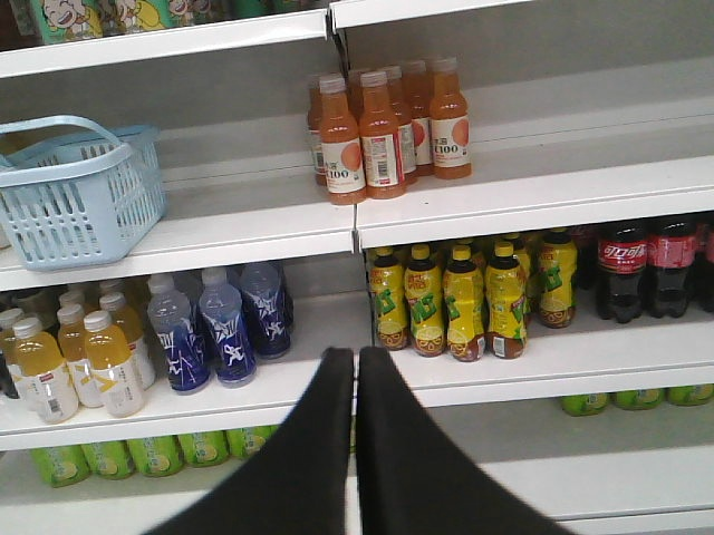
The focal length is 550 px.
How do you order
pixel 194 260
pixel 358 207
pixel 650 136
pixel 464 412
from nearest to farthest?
pixel 194 260, pixel 358 207, pixel 650 136, pixel 464 412

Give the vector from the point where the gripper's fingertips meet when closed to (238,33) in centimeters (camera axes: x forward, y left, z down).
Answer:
(57.2, 14.6, -30.0)

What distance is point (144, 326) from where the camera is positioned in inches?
41.39

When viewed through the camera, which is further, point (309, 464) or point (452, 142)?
point (452, 142)

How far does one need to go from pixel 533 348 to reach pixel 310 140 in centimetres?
54.3

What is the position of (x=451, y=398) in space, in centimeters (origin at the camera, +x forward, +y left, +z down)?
(91.1, -15.8, 24.4)

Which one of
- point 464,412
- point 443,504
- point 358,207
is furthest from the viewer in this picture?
point 464,412

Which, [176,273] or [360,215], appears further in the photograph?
[176,273]

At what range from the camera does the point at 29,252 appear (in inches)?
30.95

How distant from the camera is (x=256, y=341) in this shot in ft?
3.44

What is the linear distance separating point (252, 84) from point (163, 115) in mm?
191

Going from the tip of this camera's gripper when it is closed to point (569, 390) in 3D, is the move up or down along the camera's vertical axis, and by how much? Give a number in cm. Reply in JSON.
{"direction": "down", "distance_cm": 19.7}

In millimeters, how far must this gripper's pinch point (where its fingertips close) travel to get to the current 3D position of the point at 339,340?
979

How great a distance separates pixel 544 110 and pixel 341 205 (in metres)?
0.47

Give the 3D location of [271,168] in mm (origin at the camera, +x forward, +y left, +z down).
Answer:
(1123, 170, -166)

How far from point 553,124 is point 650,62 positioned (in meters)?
0.20

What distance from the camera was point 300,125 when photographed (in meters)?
1.10

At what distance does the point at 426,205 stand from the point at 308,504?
31.75 inches

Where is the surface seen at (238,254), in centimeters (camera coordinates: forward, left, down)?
(81.8, 17.3, 0.6)

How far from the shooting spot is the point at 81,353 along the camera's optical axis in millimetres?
943

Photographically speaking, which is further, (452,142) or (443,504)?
(452,142)

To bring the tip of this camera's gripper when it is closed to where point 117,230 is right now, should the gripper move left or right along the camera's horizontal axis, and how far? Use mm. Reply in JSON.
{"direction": "left", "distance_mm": 338}

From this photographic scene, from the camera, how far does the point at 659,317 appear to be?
1007 millimetres

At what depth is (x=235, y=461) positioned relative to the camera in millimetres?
1183

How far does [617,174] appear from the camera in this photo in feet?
2.83

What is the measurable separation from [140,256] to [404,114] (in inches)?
18.57

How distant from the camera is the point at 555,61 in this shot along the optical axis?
40.88 inches
